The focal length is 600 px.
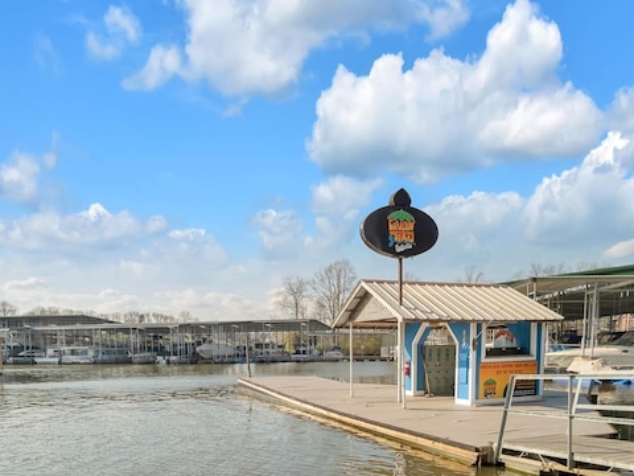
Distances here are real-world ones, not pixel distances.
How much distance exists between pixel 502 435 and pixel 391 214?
7.78 metres

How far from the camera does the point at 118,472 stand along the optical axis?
38.1ft

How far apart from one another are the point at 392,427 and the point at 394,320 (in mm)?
6229

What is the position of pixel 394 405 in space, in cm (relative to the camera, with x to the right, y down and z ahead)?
(221, 476, 1692)

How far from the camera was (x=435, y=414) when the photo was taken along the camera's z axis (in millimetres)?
14798

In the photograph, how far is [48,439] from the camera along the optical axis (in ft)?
50.9

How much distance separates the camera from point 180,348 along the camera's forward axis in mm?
74839

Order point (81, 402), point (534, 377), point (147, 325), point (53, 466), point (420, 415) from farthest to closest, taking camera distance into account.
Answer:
point (147, 325)
point (81, 402)
point (420, 415)
point (53, 466)
point (534, 377)

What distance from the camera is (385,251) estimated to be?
16831mm

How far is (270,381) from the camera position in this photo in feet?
89.7

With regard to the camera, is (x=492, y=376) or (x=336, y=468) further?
(x=492, y=376)

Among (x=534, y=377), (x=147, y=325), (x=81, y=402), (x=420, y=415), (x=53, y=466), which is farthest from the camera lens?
(x=147, y=325)

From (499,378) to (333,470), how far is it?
22.4 feet

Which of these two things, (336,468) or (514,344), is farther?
(514,344)

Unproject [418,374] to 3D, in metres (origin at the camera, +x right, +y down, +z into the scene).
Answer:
(3.16, 4.27, 18.53)

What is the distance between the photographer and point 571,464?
9165 millimetres

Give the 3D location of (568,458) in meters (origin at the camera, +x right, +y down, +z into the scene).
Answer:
(3.91, 3.42, 9.19)

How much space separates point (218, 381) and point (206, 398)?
11494mm

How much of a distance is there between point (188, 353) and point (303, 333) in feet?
49.5

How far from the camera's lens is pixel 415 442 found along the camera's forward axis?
12.4 metres

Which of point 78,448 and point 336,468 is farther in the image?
point 78,448

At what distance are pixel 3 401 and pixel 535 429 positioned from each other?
22846 millimetres

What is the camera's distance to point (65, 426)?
1782cm
